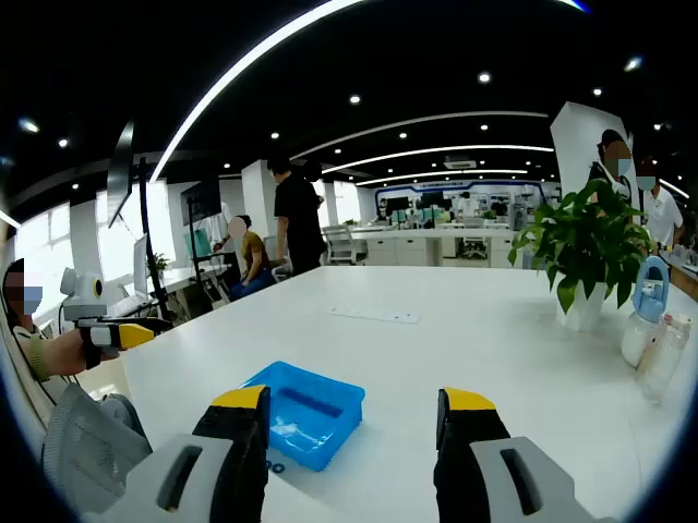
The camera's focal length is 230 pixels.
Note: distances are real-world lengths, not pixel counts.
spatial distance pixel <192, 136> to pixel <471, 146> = 193.8 inches
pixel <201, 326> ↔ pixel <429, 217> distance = 203.4 inches
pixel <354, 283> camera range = 36.5 inches
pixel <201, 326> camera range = 25.1 inches
